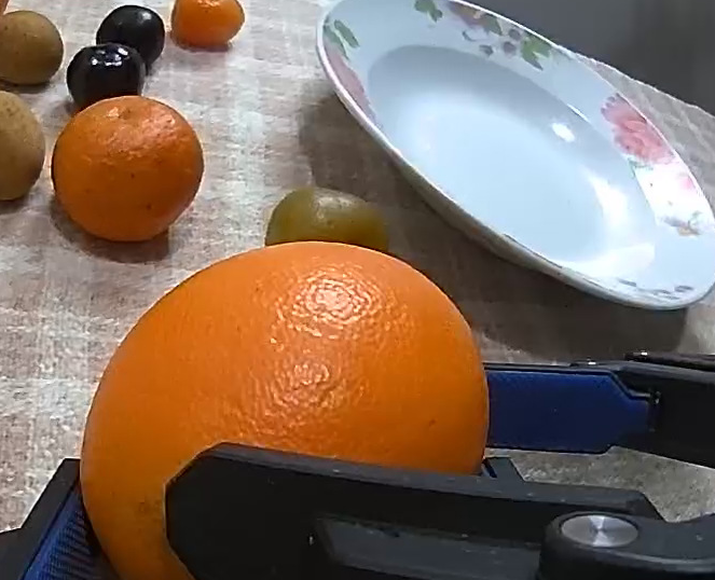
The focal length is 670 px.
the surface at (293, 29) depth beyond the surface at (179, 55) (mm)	46
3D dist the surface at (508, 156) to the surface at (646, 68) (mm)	516
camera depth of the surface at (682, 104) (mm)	463
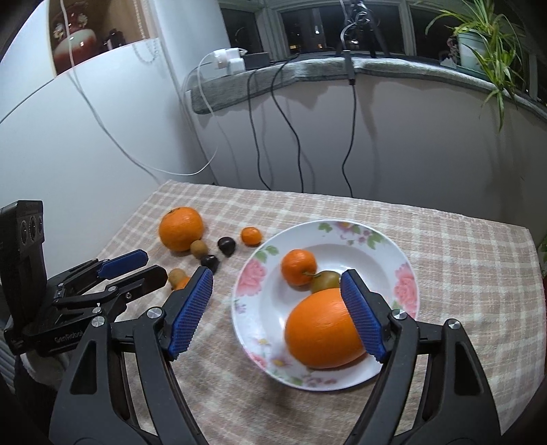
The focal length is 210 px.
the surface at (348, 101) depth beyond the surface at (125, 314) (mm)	128
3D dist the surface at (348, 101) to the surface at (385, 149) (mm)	128
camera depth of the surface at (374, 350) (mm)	63
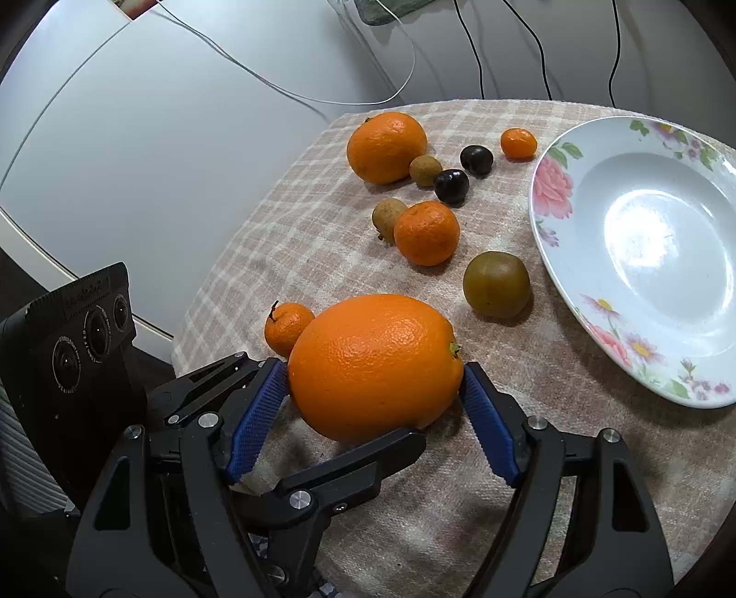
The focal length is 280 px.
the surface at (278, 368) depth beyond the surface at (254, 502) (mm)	41
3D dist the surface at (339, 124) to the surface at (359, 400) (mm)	424
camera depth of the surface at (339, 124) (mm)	390
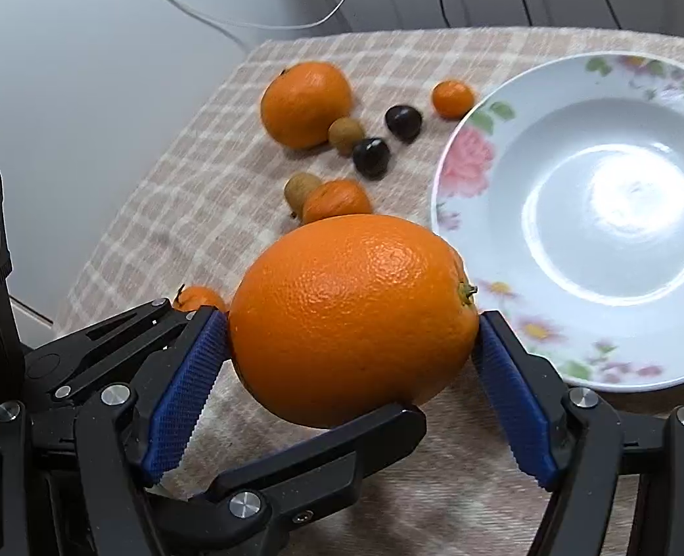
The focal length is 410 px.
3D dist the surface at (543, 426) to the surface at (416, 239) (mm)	57
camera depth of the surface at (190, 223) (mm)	324
